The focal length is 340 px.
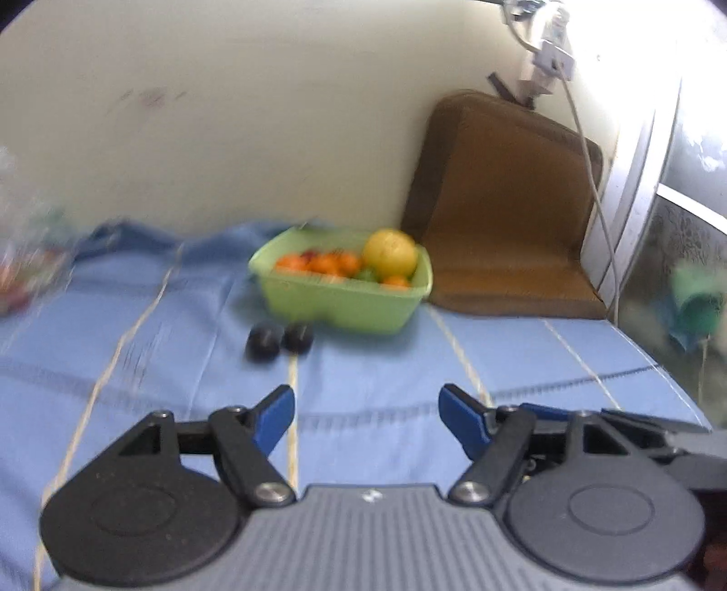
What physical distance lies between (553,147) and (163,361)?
55.7 centimetres

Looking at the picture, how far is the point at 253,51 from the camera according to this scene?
293 millimetres

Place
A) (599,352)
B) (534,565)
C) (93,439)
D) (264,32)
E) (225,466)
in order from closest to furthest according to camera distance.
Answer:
(534,565)
(225,466)
(93,439)
(264,32)
(599,352)

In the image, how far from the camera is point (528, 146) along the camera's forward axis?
1.343ft

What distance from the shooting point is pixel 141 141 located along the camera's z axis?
0.309 metres

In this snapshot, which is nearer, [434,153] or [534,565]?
[534,565]

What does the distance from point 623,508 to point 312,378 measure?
0.228 meters

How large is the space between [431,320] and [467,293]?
0.079 m

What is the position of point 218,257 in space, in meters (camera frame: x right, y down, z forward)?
(-0.182, -0.066, 0.372)

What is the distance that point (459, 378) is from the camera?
0.918 ft

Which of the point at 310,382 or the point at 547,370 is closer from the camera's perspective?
the point at 310,382

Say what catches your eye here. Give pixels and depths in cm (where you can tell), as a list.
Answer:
- blue cloth [386,364]: 28.2 cm
- light green bowl [341,303]: 29.9 cm
- white cable [585,153]
- brown cushion [505,209]: 45.7 cm
- large yellow citrus [390,252]: 36.6 cm

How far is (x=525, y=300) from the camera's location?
0.420 meters

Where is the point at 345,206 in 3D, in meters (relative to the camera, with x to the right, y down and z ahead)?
(-0.036, -0.140, 0.429)

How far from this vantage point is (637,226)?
1.583 ft

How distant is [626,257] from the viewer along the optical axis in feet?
1.680

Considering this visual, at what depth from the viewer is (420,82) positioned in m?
0.360

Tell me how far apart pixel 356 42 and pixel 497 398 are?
0.420 metres
